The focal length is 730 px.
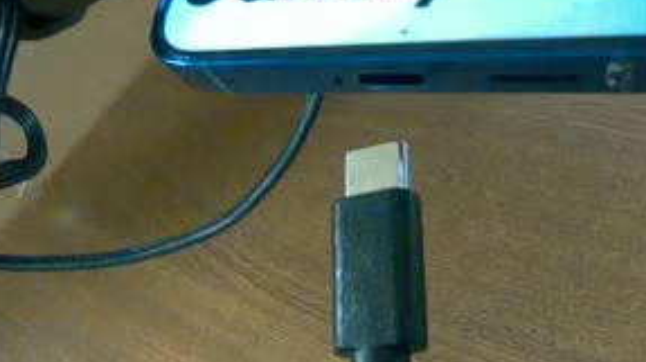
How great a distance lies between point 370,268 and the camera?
93 millimetres

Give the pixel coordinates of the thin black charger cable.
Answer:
[377, 273]

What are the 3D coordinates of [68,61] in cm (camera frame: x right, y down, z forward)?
(-24.2, -11.3, 73.3)

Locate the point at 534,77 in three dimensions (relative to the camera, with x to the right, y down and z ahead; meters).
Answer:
(0.021, -0.010, 0.073)

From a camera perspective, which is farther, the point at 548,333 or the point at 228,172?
the point at 228,172

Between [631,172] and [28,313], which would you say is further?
[28,313]

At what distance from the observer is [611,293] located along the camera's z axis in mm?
339

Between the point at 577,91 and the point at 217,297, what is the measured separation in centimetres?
44.8

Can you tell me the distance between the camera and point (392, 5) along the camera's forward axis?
0.267ft

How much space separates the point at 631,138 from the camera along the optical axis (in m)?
0.394

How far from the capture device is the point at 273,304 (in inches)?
18.31

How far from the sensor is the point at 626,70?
0.067m

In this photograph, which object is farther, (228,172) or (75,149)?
(75,149)

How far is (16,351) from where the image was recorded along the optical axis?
59.5 centimetres

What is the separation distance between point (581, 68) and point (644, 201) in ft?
1.070

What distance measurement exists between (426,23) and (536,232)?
13.00 inches

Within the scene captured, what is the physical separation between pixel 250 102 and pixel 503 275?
0.330 meters

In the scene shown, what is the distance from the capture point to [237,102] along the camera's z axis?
66.1 cm
